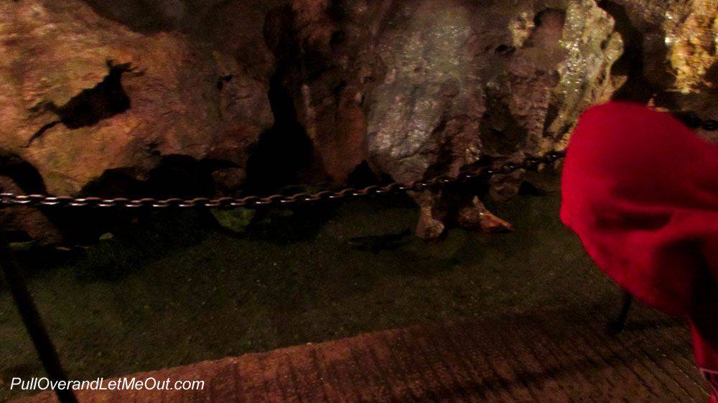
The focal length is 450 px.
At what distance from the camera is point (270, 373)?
2219mm

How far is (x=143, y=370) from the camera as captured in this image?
2729 millimetres

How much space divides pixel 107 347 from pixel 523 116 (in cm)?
344

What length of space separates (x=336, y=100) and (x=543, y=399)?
2.91 m

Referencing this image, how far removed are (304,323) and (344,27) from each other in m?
2.64

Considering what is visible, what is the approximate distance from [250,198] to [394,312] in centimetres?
170

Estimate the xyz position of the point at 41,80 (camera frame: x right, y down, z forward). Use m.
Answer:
(-2.20, -0.84, 3.12)

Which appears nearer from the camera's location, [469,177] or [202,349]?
[469,177]

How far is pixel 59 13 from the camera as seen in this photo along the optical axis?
11.1 ft

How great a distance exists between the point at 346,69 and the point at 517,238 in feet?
6.96

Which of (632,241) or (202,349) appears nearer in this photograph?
(632,241)

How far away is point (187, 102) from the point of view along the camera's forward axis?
11.3 ft

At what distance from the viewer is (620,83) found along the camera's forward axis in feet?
15.7

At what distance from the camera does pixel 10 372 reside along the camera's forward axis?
2738 mm

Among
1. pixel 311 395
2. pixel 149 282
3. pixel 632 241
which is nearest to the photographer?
pixel 632 241

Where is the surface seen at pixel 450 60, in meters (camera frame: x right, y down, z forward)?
(0.75, -1.16, 3.71)

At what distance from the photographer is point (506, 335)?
2.44m

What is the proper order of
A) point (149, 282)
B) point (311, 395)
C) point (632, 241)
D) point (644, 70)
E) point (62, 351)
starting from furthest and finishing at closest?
1. point (644, 70)
2. point (149, 282)
3. point (62, 351)
4. point (311, 395)
5. point (632, 241)

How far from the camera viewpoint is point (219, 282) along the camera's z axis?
340 cm

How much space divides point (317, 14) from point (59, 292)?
3.06 metres

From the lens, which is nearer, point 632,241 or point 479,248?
point 632,241

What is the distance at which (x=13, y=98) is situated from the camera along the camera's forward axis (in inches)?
122

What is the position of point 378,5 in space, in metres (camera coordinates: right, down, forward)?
(0.17, -1.76, 4.05)
